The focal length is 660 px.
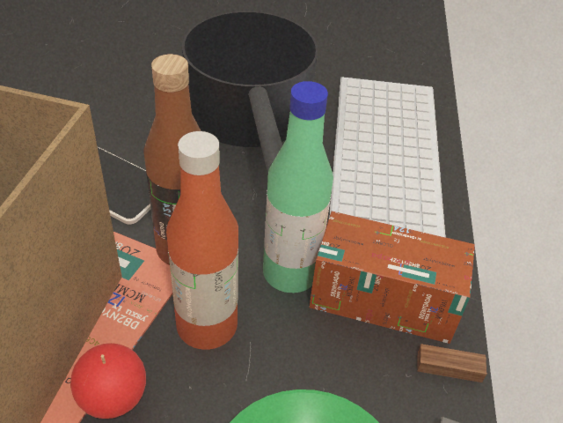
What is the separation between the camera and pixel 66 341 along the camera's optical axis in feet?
1.922

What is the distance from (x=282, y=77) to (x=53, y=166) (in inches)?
19.85

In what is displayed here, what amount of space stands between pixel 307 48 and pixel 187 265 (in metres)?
0.429

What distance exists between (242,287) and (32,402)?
0.230m

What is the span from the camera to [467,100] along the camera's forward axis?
2.345 metres

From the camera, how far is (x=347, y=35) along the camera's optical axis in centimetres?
103.6

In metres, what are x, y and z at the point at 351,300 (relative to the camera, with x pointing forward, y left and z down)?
(0.646, -0.068, 0.086)

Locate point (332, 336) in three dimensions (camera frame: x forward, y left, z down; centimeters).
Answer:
(65.2, -5.0, 12.3)

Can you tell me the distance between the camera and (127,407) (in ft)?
1.822

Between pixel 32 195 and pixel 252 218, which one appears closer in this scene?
pixel 32 195

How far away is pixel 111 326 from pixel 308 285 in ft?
0.658

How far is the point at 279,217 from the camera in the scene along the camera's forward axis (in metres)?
0.612

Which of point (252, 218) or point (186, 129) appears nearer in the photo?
point (186, 129)

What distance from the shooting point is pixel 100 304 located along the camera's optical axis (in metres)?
0.645

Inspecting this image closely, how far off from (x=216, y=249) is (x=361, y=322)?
20.2 centimetres

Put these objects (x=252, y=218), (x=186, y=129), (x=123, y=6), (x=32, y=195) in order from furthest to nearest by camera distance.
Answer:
(x=123, y=6) → (x=252, y=218) → (x=186, y=129) → (x=32, y=195)

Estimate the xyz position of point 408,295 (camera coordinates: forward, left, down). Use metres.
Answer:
(0.619, -0.119, 0.078)

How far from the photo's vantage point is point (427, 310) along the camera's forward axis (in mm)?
627

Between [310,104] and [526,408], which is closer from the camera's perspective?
[310,104]

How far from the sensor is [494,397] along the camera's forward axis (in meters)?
1.543

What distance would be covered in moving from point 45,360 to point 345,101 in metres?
0.520

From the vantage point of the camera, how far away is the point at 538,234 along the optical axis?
191.0 cm

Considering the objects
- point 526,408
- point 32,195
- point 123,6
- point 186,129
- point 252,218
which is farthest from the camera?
point 526,408
